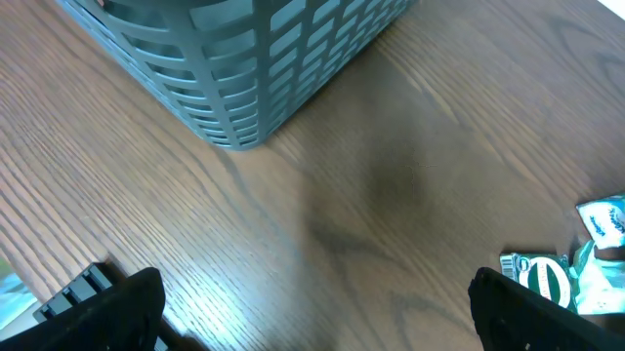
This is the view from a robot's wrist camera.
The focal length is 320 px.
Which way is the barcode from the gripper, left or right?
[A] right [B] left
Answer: [A] right
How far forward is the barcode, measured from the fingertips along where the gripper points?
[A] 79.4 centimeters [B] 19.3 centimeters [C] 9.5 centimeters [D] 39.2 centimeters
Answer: [B] 19.3 centimeters
